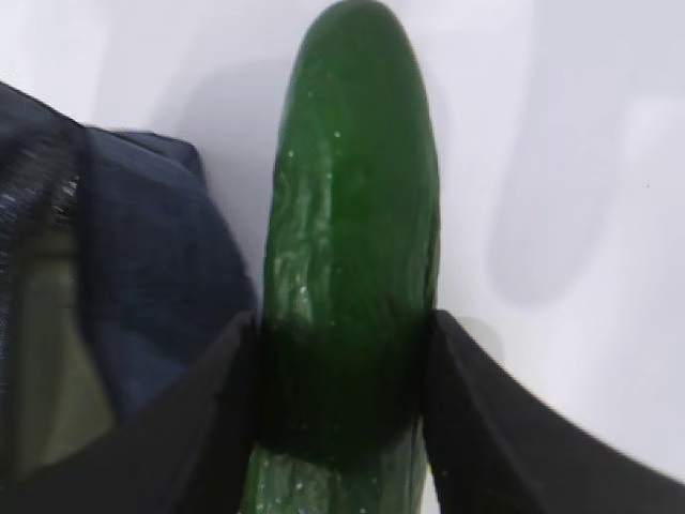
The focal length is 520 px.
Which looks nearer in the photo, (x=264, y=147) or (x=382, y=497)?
(x=382, y=497)

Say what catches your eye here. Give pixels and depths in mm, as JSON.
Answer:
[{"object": "dark green cucumber", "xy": [354, 278], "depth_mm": 109}]

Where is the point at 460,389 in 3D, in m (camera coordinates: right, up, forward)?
(0.019, -0.025, 0.087)

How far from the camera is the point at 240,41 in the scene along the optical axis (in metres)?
0.31

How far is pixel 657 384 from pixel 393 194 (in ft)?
0.58

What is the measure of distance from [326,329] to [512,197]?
0.537ft

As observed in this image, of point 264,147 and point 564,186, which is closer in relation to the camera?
point 564,186

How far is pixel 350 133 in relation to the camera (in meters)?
0.11

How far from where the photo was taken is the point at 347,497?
11.3 centimetres

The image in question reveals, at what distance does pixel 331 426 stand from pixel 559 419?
5.0 cm

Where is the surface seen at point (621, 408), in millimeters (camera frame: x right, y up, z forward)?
(118, -73, 226)

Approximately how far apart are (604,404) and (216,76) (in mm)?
267

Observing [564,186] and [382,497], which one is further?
[564,186]

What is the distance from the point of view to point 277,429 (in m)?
0.11

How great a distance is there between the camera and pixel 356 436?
0.368 ft

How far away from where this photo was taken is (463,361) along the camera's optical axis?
0.09 metres

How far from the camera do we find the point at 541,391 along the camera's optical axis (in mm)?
237

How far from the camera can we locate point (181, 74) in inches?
12.83
